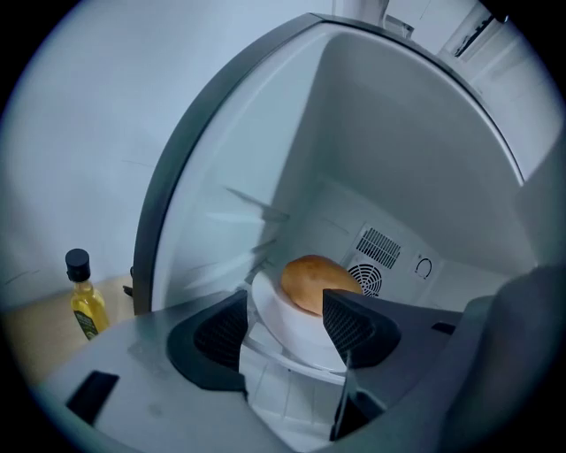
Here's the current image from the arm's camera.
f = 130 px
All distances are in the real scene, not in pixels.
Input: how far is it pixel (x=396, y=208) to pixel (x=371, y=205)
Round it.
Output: A straight line from pixel (x=396, y=208) to pixel (x=371, y=205) would be 4cm long.
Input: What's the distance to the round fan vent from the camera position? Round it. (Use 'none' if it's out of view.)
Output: Measured from the camera, the round fan vent is 20cm away.
